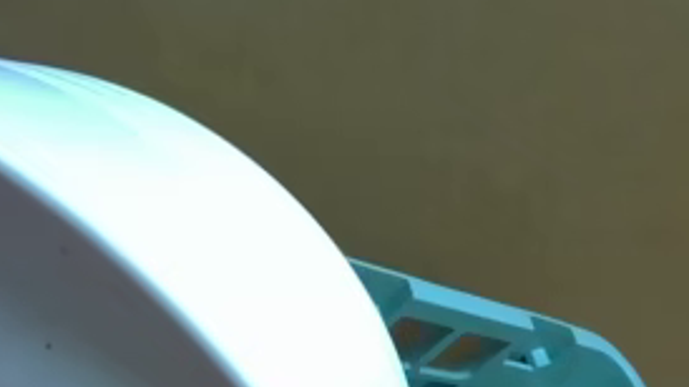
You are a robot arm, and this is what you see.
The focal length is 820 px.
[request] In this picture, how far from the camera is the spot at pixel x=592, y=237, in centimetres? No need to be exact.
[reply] From the viewpoint of this photo, the spot at pixel x=592, y=237 is 36 centimetres away.
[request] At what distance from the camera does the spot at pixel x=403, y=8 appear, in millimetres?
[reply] The spot at pixel x=403, y=8 appears at a camera distance of 260 millimetres.
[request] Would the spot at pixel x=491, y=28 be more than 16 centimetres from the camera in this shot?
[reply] Yes
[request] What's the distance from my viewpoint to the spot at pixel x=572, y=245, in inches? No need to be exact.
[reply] The distance between the lens and the spot at pixel x=572, y=245 is 14 inches.
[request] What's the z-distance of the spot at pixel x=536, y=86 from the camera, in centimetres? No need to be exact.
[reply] The spot at pixel x=536, y=86 appears at a camera distance of 29 centimetres.
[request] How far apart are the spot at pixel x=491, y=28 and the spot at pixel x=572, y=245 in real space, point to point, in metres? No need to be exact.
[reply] The straight-line distance between the spot at pixel x=491, y=28 and the spot at pixel x=572, y=245 is 0.13 metres.
